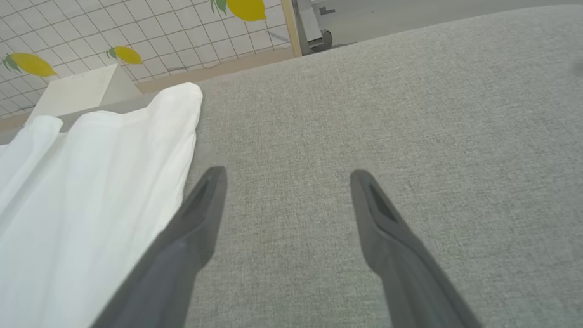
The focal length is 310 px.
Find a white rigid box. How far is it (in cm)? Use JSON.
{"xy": [80, 92], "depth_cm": 74.4}
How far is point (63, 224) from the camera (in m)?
0.213
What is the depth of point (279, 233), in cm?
17.6
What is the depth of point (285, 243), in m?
0.171
